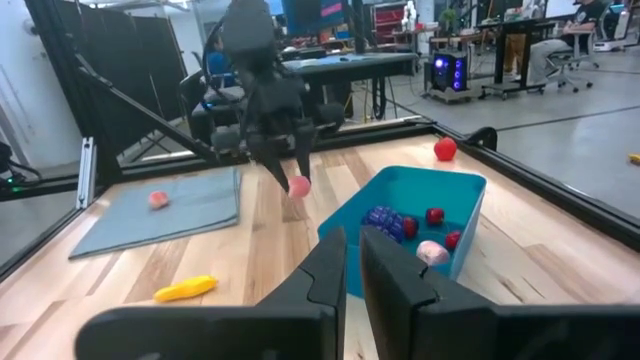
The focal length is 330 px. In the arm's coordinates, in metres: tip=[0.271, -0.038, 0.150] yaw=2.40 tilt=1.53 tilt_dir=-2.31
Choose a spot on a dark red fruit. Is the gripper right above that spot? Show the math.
Dark red fruit: pixel (410, 223)
Spot straight below the gripper: below the picture
Error right in the picture ~ 0.085 m
Error up in the picture ~ 0.243 m
Picture right, in the arm's axes = (cos(yaw), sin(yaw)) = (cos(2.40), sin(2.40)) = (-0.737, 0.675)
Picture up, in the arm's axes = (-sin(yaw), cos(yaw)) = (-0.675, -0.737)
Move = error right * picture right + error up * picture up = 0.085 * (-0.737, 0.675) + 0.243 * (-0.675, -0.737) = (-0.227, -0.122) m
Target = tip + move = (0.271, -0.038) + (-0.227, -0.122) = (0.044, -0.160) m
Distance to move = sqrt((-0.227)**2 + (-0.122)**2) = 0.258 m
Lined up (within 0.02 m)? 0.258 >= 0.02, so no
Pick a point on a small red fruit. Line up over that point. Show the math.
Small red fruit: pixel (434, 213)
Spot straight below the gripper: below the picture
Error right in the picture ~ 0.121 m
Error up in the picture ~ 0.264 m
Picture right, in the arm's axes = (cos(yaw), sin(yaw)) = (cos(2.40), sin(2.40)) = (-0.737, 0.675)
Picture up, in the arm's axes = (-sin(yaw), cos(yaw)) = (-0.675, -0.737)
Move = error right * picture right + error up * picture up = 0.121 * (-0.737, 0.675) + 0.264 * (-0.675, -0.737) = (-0.267, -0.113) m
Target = tip + move = (0.271, -0.038) + (-0.267, -0.113) = (0.004, -0.151) m
Distance to move = sqrt((-0.267)**2 + (-0.113)**2) = 0.290 m
Lined up before moving (within 0.02 m)? 0.290 >= 0.02, so no
